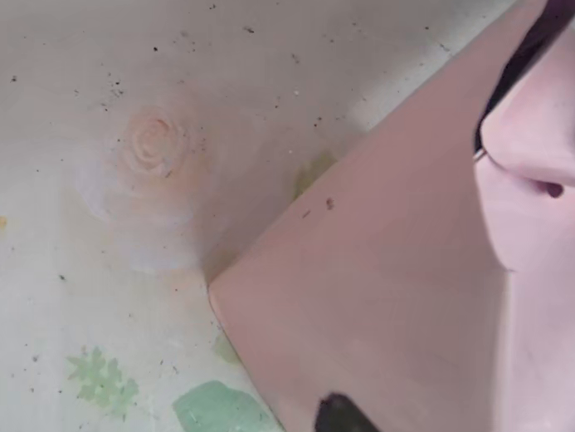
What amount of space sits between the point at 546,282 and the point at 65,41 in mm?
227

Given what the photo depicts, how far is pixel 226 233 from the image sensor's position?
0.973 feet

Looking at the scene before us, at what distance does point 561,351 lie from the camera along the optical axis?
0.191 meters

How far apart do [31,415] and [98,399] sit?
0.099ft

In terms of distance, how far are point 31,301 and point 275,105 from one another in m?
0.164

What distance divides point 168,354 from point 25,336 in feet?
0.222

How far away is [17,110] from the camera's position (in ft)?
0.845

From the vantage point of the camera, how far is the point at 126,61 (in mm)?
287

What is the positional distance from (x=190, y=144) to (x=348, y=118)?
0.096 meters

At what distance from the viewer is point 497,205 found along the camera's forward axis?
20.0 centimetres

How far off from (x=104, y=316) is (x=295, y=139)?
5.40 inches

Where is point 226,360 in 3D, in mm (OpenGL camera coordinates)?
(-33, -64, -287)

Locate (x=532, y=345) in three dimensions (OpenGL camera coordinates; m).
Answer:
(0.062, -0.031, -0.189)

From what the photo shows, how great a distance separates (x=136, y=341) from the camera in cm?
26.9

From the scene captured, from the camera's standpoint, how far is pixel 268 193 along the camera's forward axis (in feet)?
1.019

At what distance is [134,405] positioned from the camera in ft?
0.866

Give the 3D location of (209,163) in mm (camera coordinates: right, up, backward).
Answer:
(-43, 26, -299)

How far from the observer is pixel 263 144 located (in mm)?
314
